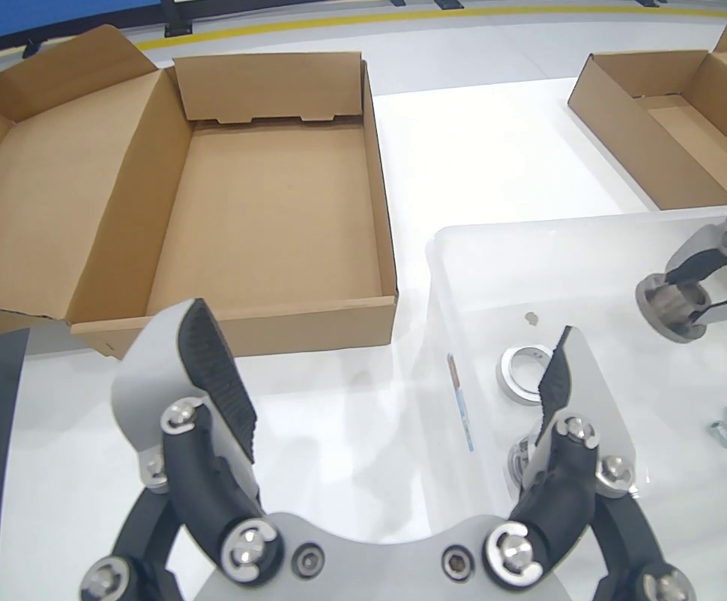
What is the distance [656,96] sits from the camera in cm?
47.6

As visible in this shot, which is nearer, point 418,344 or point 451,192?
point 418,344

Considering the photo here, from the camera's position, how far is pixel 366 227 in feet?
1.14

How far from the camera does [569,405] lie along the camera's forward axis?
89 mm

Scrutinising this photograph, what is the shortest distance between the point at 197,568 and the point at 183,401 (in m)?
0.20

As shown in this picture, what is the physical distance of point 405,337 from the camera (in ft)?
0.95

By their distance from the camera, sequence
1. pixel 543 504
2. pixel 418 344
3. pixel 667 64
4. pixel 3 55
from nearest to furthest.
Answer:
1. pixel 543 504
2. pixel 418 344
3. pixel 667 64
4. pixel 3 55

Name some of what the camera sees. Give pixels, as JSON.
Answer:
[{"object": "clear plastic bin", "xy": [566, 224]}]

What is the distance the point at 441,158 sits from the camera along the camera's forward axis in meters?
0.40

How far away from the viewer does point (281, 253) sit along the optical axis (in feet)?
1.09

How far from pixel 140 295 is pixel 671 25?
260.1 centimetres

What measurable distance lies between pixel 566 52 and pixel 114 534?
6.576 feet

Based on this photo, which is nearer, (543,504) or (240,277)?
(543,504)

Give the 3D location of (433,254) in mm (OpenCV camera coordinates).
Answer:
(43, -28, 223)

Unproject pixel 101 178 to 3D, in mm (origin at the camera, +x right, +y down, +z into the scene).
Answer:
(-220, -103, 294)

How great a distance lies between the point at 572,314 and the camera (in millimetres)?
306

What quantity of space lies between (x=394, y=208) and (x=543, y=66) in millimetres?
1507

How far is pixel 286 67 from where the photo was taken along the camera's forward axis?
1.259 ft
